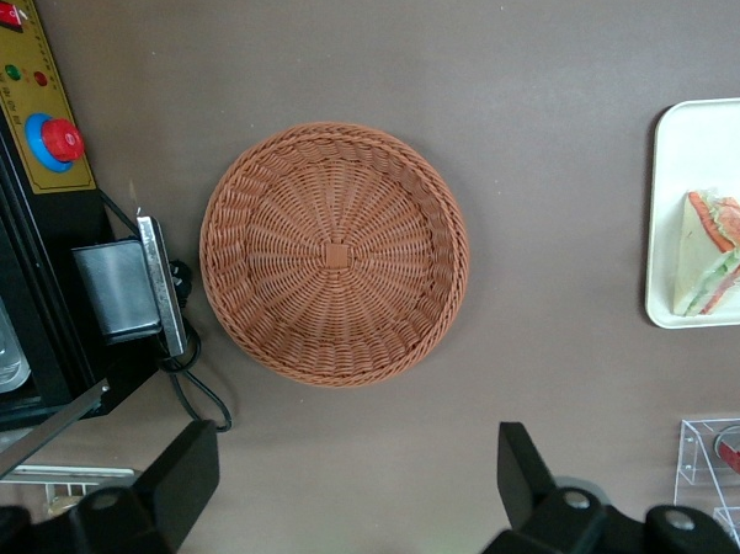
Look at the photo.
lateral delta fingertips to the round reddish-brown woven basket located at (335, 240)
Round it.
0.06 m to the left
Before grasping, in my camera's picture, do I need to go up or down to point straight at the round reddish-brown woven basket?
Up
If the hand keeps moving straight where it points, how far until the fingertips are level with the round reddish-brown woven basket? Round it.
~0.40 m
